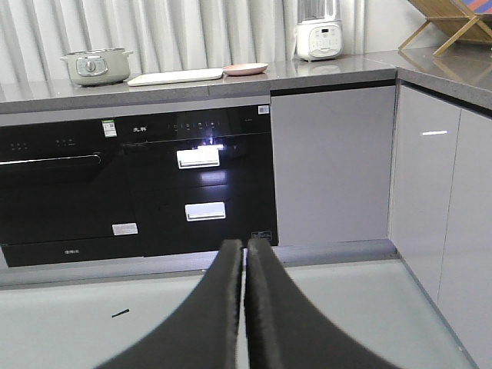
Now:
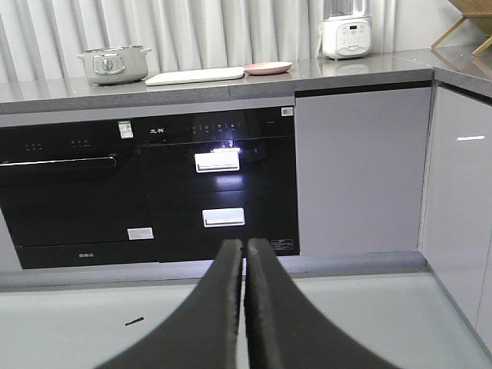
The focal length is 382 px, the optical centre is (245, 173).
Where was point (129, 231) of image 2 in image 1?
[114, 226]
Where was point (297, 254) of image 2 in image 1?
[276, 244]
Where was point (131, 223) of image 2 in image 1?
[115, 219]
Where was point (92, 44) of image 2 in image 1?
[75, 46]
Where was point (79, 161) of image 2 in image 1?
[64, 159]
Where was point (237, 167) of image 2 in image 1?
[217, 163]
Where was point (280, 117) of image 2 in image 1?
[256, 115]
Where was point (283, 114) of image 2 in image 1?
[259, 112]
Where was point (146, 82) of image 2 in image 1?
[128, 83]
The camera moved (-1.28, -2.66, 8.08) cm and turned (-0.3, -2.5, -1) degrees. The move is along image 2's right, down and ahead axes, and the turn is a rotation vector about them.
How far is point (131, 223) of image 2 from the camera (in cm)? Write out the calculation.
In image 1: (115, 219)
Lens distortion: small
With the camera's turn undone = (115, 219) rotated by (0.3, 2.5, 1) degrees = (133, 214)
Shift in y = 214 − 223 = -9 px, too small to triangulate
Depth by eye ≈ 154.7 cm
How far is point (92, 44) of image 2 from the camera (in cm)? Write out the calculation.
In image 1: (75, 46)
Lens distortion: small
With the camera's turn undone = (75, 46) rotated by (0.3, 2.5, 1) degrees = (97, 43)
Shift in x = 97 − 92 = 5 px, too small to triangulate
Depth by eye ≈ 190.0 cm
